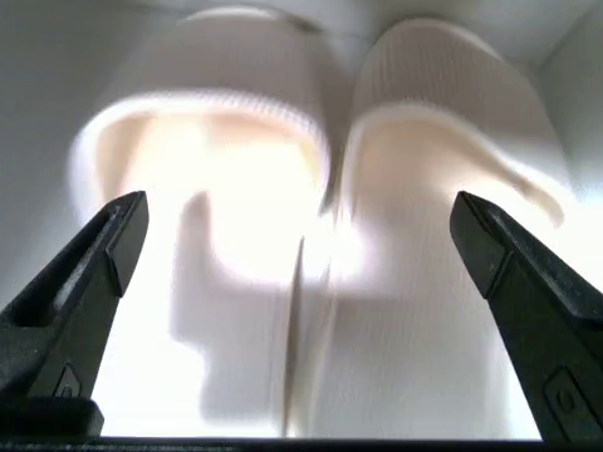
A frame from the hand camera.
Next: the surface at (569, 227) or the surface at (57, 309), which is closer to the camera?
The surface at (57, 309).
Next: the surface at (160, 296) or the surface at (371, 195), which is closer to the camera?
The surface at (160, 296).
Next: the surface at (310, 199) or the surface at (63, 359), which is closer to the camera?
The surface at (63, 359).
